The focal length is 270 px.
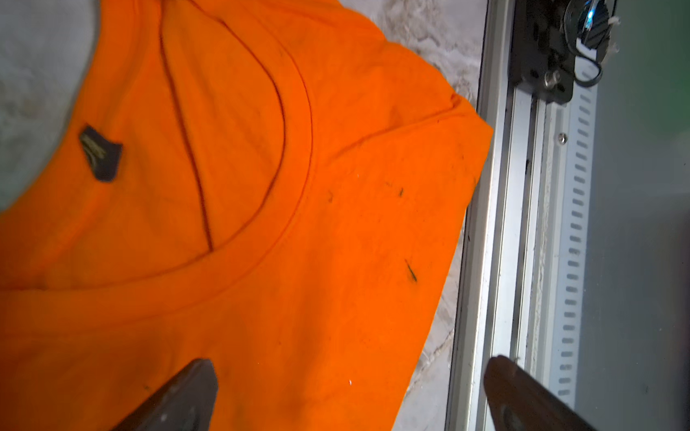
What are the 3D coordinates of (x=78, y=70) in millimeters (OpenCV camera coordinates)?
(-126, -65, 134)

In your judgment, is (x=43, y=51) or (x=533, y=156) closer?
(x=43, y=51)

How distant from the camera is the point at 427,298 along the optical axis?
17.8 cm

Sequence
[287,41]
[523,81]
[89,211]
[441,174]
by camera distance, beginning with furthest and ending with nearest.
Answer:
[523,81]
[441,174]
[287,41]
[89,211]

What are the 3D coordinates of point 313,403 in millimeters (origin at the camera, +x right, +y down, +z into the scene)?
(-17, 96, 149)

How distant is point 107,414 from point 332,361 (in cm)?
10.1

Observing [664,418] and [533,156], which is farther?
[664,418]

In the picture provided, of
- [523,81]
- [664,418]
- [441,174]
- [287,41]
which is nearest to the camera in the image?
[287,41]

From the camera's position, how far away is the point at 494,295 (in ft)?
0.722

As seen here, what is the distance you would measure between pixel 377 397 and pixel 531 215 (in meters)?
0.191

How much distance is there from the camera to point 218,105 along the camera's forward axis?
5.40 inches

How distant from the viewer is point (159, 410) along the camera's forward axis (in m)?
0.069

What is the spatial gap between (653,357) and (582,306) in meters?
0.142

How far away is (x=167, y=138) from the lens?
0.131 meters

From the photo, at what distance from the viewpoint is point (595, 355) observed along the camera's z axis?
0.259 metres

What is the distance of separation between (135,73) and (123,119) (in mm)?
21

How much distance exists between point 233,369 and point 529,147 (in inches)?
10.87

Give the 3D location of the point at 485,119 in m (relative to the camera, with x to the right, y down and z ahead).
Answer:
(0.118, -0.075, 0.224)

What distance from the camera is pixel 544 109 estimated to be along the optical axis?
24.6 cm

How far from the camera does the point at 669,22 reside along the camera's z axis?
1.080 feet

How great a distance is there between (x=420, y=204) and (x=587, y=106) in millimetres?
233

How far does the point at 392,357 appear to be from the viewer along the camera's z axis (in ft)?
0.555
